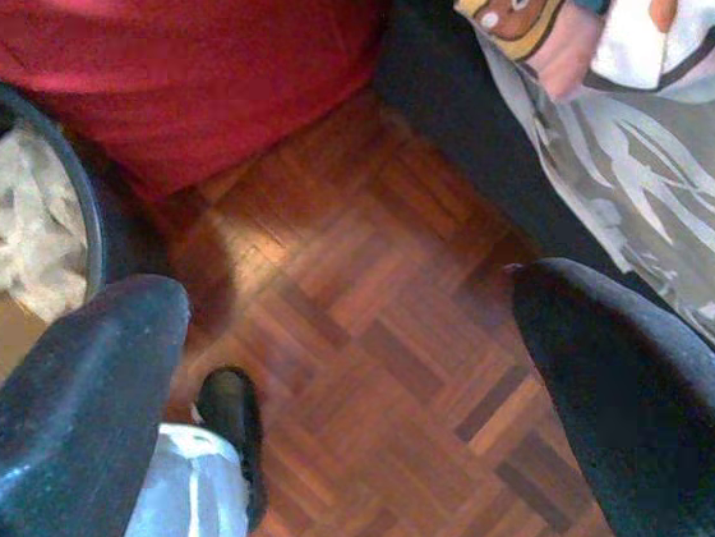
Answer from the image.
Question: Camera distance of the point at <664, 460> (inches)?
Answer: Its depth is about 2.6 in.

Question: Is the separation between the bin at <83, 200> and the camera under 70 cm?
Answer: yes

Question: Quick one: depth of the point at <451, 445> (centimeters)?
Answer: The depth is 66.9 cm.

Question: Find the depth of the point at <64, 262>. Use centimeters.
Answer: It's 49.1 cm away.

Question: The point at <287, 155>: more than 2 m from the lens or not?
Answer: no

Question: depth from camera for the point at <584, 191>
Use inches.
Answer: I'd estimate 17.0 in.

